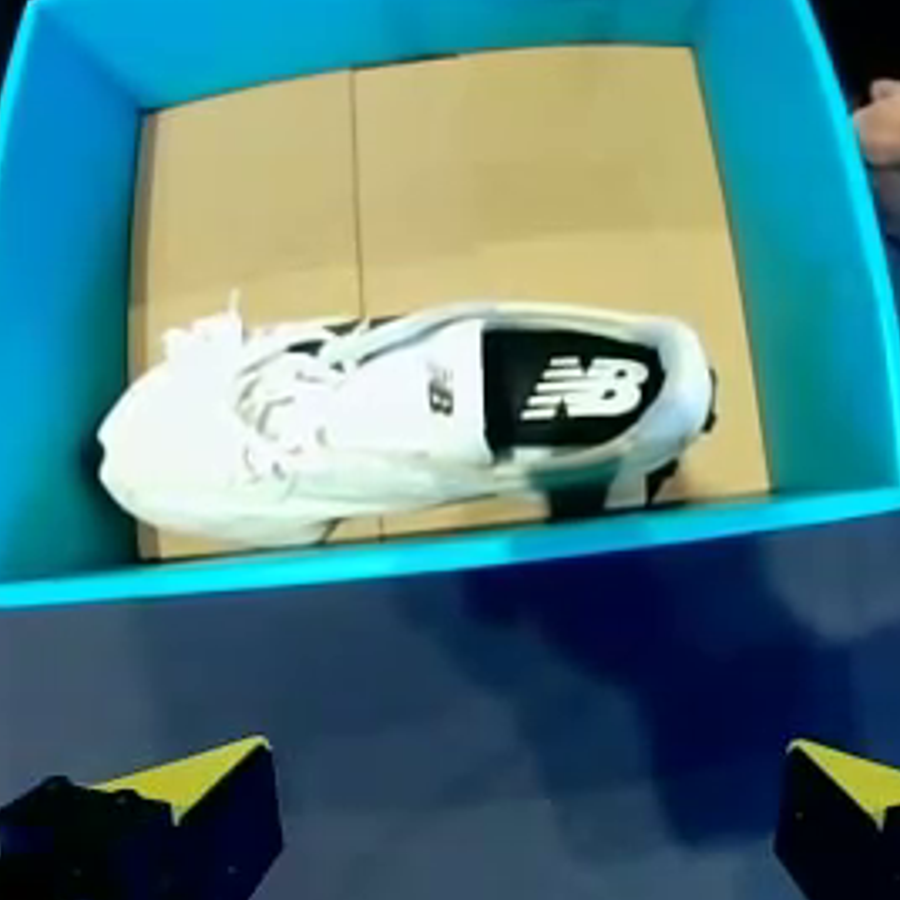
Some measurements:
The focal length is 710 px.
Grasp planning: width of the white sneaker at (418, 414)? 8.0 cm
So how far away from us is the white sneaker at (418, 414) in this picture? 25.8 cm
